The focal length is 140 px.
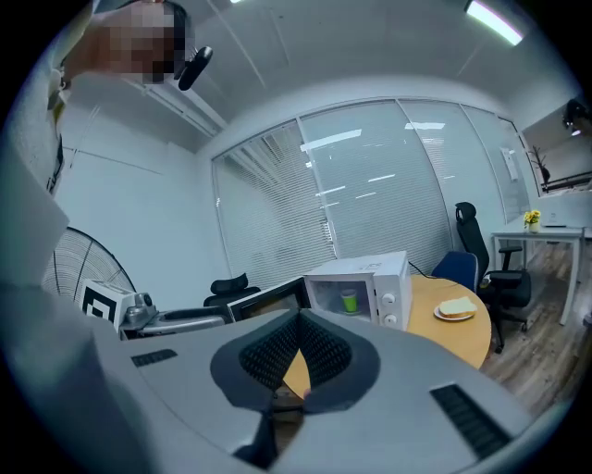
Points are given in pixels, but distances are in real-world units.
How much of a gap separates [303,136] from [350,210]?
33.61 inches

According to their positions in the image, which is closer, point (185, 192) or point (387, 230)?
point (387, 230)

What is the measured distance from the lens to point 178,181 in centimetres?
123.0

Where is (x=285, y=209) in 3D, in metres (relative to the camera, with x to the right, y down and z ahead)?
(-0.102, -0.256, 1.255)

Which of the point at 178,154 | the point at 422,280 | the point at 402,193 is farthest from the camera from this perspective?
the point at 178,154

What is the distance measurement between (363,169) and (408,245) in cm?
76.6

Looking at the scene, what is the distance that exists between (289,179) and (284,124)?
26.22 inches

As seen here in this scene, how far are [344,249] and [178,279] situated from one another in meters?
1.515

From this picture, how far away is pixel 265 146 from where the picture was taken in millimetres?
1302

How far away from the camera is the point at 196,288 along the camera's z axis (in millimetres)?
1161

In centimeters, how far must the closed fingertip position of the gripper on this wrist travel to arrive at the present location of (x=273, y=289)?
51.3

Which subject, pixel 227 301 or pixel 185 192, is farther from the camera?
pixel 185 192

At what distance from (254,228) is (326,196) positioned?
2.413 ft

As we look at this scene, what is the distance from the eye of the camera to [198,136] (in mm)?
1511

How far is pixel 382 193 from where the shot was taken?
105.0 cm

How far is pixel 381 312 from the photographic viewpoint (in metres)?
0.395

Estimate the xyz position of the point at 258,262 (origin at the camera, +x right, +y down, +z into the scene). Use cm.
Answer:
(-37.2, 24.4, 132.8)

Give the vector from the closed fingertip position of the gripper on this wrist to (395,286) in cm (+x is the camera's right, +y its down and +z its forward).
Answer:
(31.0, 9.7, 25.5)

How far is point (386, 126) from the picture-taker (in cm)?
101.2

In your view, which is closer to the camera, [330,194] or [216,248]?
[330,194]

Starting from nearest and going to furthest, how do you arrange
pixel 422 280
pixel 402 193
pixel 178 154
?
pixel 422 280, pixel 402 193, pixel 178 154

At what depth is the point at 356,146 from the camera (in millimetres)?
1089

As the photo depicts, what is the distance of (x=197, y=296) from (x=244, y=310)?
1042 millimetres

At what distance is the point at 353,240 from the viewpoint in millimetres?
1112

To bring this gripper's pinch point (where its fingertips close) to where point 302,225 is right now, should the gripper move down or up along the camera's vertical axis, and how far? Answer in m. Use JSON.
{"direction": "up", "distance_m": 0.161}

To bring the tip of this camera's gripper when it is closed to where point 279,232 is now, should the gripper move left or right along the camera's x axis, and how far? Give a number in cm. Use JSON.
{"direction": "left", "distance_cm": 14.6}

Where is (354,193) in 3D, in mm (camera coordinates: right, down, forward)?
(496, -380, 1105)
